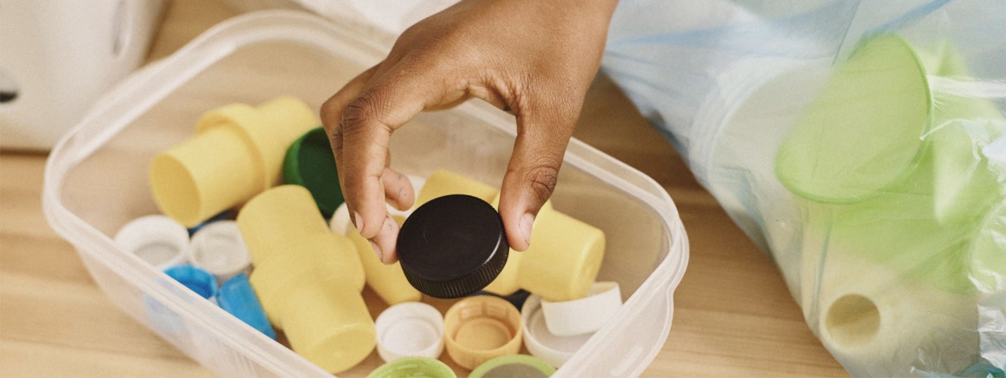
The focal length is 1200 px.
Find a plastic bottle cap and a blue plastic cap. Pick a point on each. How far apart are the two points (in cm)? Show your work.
Plastic bottle cap: at (453, 246), depth ~ 41.7 cm
Blue plastic cap: at (243, 304), depth ~ 48.0 cm
Difference in the image plane ~ 9.0 cm
Depth difference = 48.0 - 41.7 = 6.3 cm
Total distance = sqrt(difference in the image plane**2 + depth difference**2) = sqrt(9.0**2 + 6.3**2) = 11.0 cm
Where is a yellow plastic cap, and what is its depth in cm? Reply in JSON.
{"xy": [226, 159], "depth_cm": 51.3}
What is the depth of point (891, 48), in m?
0.43
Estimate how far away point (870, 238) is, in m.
0.43
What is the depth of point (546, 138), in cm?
43.6
